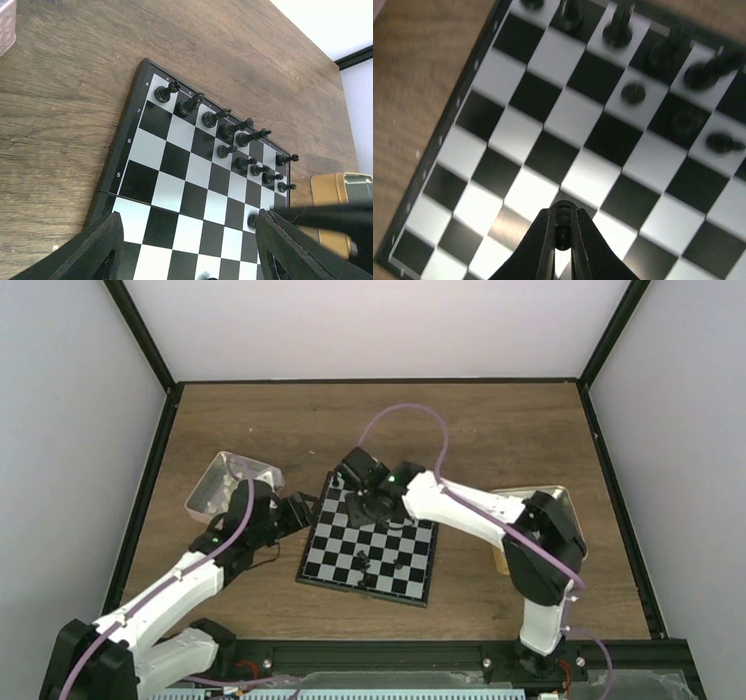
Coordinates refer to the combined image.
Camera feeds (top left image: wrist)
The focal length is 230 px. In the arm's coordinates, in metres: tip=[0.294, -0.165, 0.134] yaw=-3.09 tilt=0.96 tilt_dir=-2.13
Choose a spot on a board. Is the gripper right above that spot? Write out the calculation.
Board: pixel (169, 157)
Going straight down, the gripper lands at: (96, 219)
Gap right in the picture ~ 0.061 m
Gap up in the picture ~ 0.058 m
Picture right, in the arm's axes = (cos(yaw), sin(yaw)) = (cos(-3.09), sin(-3.09)) = (-0.999, -0.052)
Picture up, in the arm's axes = (-sin(yaw), cos(yaw)) = (0.052, -0.999)
Move = gap right * picture right + gap up * picture up = 0.061 * (-0.999, -0.052) + 0.058 * (0.052, -0.999) = (-0.058, -0.061) m
Target = tip + move = (0.294, -0.165) + (-0.058, -0.061) = (0.236, -0.226) m
Distance to move = sqrt((-0.058)**2 + (-0.061)**2) = 0.084 m
Lined up (within 0.02 m)? 0.084 >= 0.02, so no
